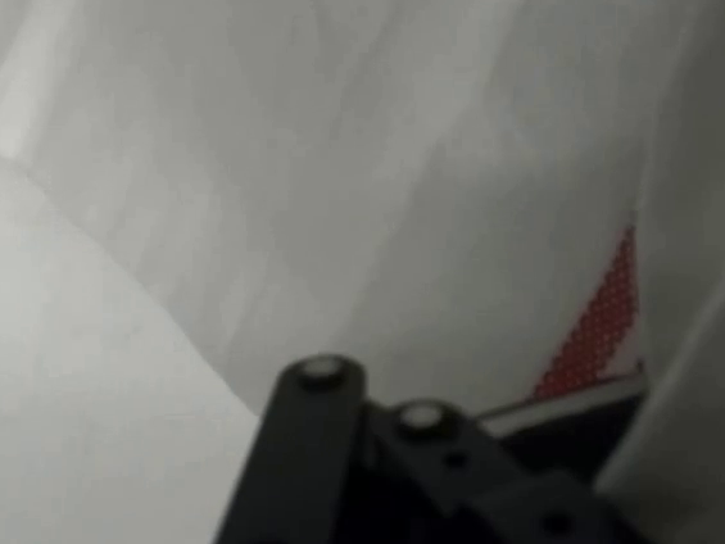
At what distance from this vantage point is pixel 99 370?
0.547 m

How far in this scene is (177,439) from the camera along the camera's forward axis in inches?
23.08

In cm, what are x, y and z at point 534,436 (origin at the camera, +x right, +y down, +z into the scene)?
(2.4, 2.3, 12.9)

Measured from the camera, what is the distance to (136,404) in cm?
56.6

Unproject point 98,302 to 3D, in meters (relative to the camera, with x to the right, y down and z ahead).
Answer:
(-0.136, 0.015, 0.526)

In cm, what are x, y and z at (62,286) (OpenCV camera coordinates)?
(-15.1, 0.7, 51.6)

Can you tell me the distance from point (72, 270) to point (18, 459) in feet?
0.405

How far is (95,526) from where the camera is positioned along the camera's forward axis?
0.601 metres

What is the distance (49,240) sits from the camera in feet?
1.644

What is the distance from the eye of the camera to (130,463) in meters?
0.585

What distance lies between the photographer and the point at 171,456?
1.937 ft

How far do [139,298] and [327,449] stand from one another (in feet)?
1.408

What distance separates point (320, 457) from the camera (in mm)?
115

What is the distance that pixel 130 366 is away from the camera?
0.552m
